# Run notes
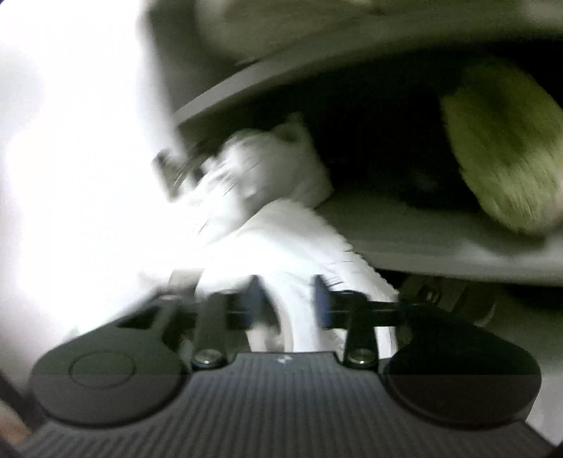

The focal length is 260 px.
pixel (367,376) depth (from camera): 5.0 centimetres.
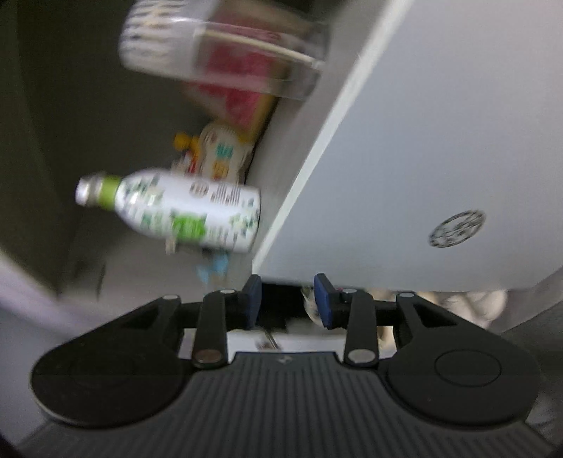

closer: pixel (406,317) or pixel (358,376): Pixel (358,376).
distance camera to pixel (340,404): 4.3 centimetres.
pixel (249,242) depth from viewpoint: 25.0 centimetres.
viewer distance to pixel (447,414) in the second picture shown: 3.4 centimetres.
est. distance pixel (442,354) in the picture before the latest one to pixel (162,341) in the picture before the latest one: 7.5 centimetres.
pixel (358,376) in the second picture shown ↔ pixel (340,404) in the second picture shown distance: 1.0 centimetres.
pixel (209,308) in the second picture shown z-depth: 8.5 centimetres.
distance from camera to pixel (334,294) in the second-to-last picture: 10.3 centimetres.
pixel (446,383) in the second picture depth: 4.3 centimetres.
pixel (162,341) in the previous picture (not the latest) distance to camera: 6.2 centimetres.
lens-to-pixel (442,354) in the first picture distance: 5.2 centimetres.
